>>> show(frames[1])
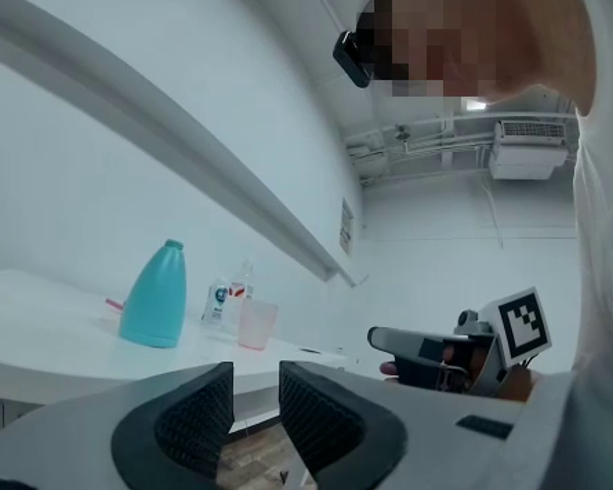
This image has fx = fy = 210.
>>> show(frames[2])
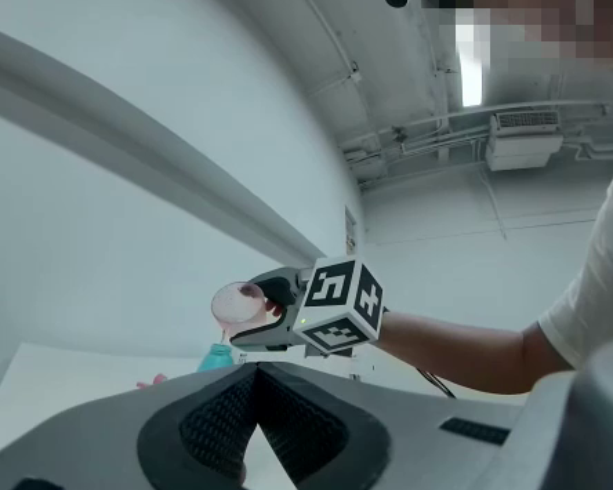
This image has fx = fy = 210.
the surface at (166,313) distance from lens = 60.2 centimeters.
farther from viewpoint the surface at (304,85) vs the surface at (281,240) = The surface at (304,85).
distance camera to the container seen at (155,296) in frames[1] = 19.7 centimeters.
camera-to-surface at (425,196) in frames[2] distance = 280.7 centimeters.
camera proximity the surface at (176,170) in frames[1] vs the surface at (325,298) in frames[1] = The surface at (176,170) in frames[1].
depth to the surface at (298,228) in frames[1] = 146.3 centimeters.
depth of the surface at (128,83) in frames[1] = 47.9 centimeters.
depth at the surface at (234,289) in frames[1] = 55.9 centimeters.
